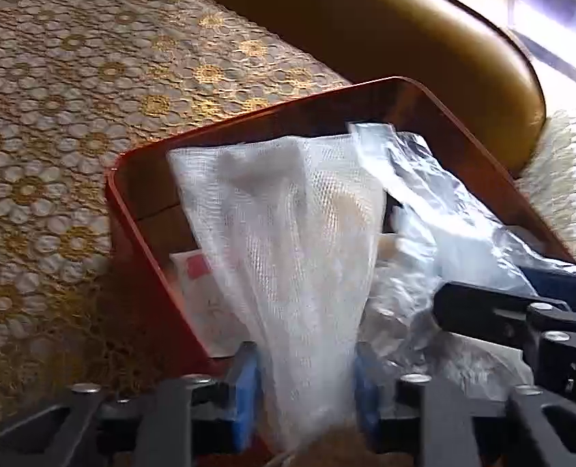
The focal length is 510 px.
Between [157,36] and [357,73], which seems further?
[357,73]

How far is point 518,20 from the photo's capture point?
5.466 ft

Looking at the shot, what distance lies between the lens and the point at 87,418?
82mm

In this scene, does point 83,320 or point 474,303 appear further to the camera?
point 83,320

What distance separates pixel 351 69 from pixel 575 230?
0.332 meters

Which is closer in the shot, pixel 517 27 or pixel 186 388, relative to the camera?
pixel 186 388

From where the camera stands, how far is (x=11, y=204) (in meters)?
0.241

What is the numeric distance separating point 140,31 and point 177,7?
0.046 meters

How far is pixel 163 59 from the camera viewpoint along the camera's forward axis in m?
0.328

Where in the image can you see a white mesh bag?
(283, 228)

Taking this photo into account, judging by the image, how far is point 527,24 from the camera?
65.62 inches

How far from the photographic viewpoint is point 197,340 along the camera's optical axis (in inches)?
6.10

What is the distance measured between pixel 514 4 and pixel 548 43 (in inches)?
10.13

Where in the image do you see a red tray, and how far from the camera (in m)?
(148, 215), 0.239 m

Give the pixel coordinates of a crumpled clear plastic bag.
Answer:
[448,215]

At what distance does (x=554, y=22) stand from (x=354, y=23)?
166.5 cm

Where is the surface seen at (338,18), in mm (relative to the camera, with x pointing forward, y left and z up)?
(578, -60, 261)

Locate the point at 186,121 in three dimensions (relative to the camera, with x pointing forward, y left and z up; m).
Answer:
(0.302, 0.062, 0.068)

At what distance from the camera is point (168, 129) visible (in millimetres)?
295

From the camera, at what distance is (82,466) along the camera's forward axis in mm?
71
